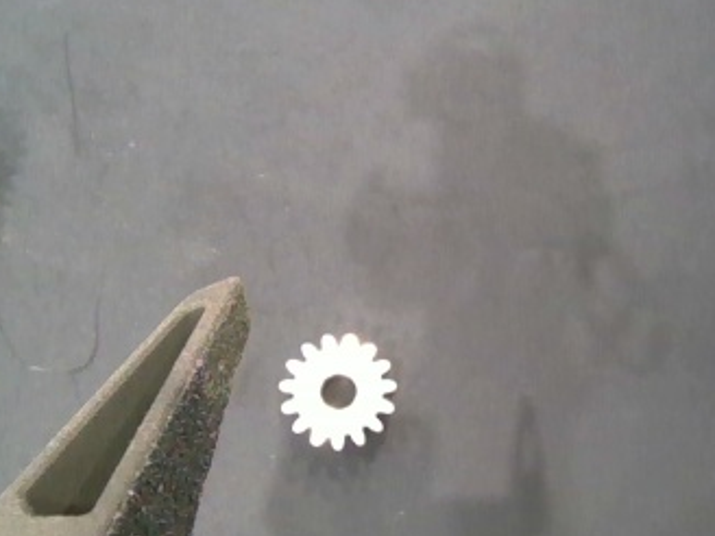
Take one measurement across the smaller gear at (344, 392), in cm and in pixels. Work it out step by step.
Real size: about 4.6 cm
Opposite edges: (284, 392), (391, 392)
Apparent size = 391 - 284 = 107 px
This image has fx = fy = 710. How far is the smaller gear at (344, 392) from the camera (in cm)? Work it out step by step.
Depth = focal length * real size / apparent size = 710 * 4.6 / 107 = 30.5 cm
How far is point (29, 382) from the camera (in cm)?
32.2
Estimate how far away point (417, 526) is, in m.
0.34
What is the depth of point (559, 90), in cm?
36.7
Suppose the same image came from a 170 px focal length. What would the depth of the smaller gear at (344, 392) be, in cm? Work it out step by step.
Depth = focal length * real size / apparent size = 170 * 4.6 / 107 = 7.3 cm
